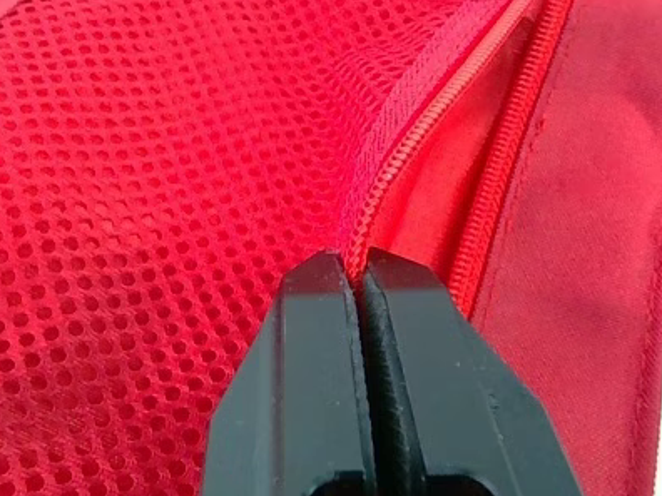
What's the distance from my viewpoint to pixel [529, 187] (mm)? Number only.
127
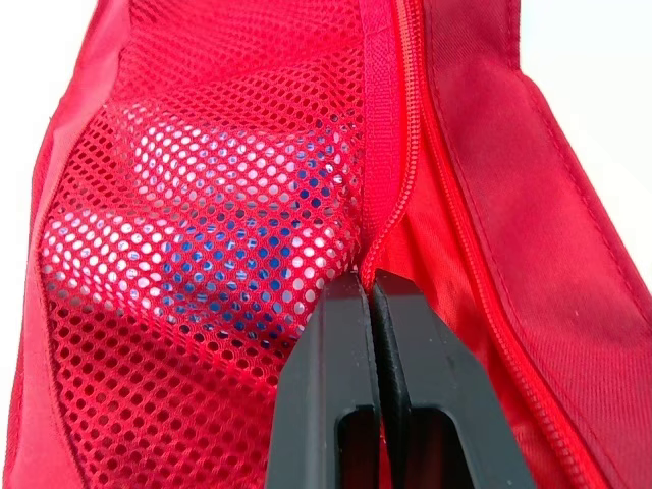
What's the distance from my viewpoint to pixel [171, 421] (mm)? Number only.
92
